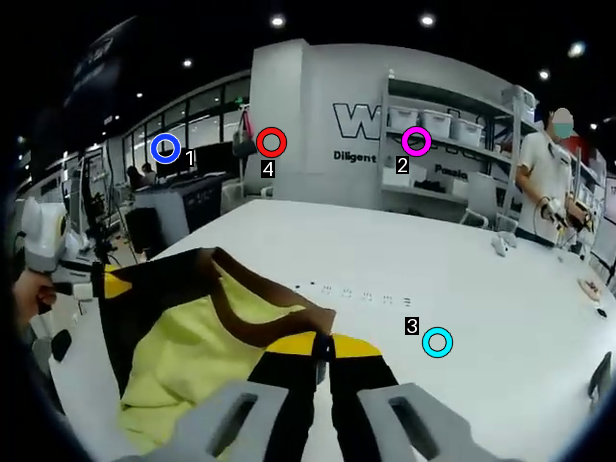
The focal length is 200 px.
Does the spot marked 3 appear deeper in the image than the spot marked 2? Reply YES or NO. NO
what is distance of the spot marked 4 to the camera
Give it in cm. 223.2
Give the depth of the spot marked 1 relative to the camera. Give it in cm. 331.9
